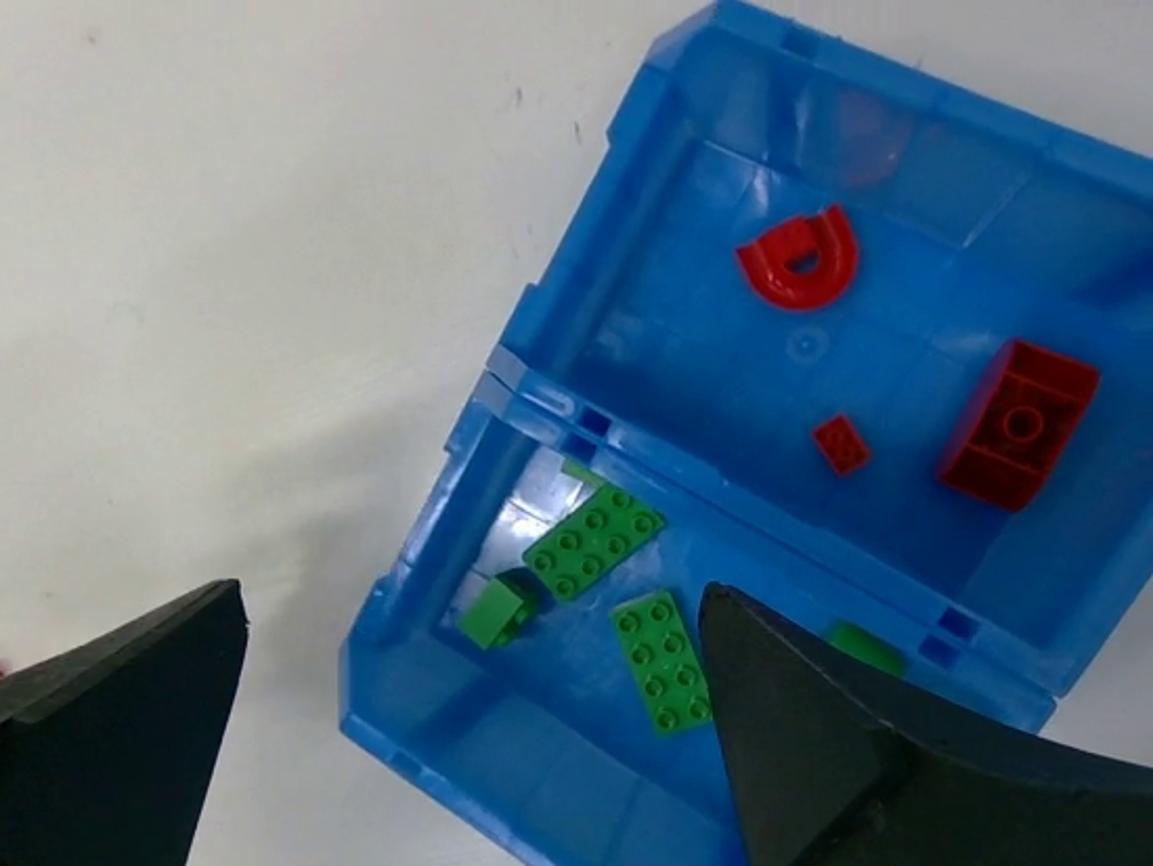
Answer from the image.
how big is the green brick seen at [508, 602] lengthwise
roughly 37mm
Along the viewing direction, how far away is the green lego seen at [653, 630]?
roughly 387mm
